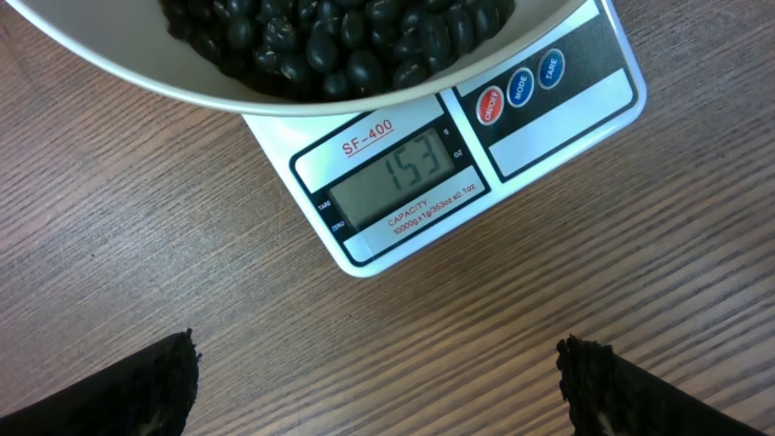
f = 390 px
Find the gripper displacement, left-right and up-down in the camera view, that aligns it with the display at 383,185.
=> left 0.2 cm, up 1.2 cm
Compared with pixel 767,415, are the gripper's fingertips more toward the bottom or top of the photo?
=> top
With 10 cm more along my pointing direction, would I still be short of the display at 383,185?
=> no
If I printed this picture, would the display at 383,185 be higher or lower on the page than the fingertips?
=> higher
